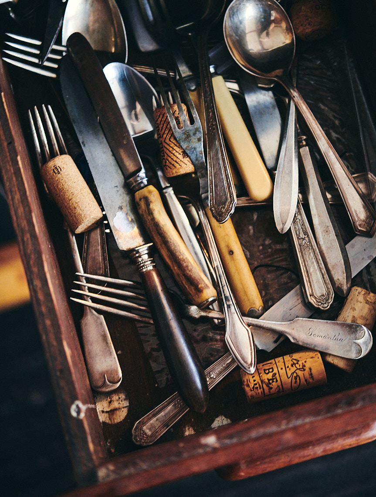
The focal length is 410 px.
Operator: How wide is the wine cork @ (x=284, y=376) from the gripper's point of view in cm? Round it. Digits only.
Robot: 2
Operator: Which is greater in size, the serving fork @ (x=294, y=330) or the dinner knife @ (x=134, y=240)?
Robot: dinner knife
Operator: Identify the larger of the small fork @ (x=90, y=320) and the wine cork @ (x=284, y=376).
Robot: small fork
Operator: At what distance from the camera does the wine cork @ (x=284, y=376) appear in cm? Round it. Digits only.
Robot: 23
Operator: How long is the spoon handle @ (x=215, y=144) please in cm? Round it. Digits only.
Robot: 11
